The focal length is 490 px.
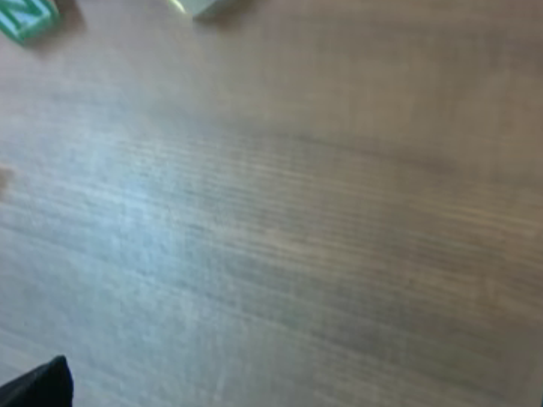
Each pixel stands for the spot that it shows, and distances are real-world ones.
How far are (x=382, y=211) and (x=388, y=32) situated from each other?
84 millimetres

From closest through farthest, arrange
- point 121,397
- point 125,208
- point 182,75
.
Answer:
1. point 121,397
2. point 125,208
3. point 182,75

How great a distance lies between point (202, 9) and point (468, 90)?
13.2 cm

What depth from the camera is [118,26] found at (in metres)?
0.26

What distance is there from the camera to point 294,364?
168 millimetres

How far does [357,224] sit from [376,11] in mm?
102

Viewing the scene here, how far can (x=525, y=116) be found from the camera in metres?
0.18

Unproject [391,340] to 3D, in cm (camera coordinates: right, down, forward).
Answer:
(4.1, 4.6, 16.1)

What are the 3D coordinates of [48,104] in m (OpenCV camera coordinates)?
(-0.109, -0.049, 0.250)

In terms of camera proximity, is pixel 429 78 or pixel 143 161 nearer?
pixel 429 78

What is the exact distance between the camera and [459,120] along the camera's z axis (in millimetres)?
185

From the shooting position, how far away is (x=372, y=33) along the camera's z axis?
0.21m

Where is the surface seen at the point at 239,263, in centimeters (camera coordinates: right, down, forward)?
(-1.2, 2.3, 18.8)

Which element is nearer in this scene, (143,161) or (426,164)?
(426,164)

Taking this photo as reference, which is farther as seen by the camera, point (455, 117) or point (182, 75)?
point (182, 75)

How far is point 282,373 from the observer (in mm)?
168

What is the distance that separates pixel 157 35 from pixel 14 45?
87mm

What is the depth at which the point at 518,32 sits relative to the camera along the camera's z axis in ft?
0.63

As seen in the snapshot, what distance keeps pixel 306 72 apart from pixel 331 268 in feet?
0.29

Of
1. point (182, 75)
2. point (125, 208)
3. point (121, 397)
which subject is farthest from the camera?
point (182, 75)

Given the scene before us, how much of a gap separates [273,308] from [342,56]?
0.369ft

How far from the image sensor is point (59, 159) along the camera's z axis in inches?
9.21

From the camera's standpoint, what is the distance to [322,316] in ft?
0.56
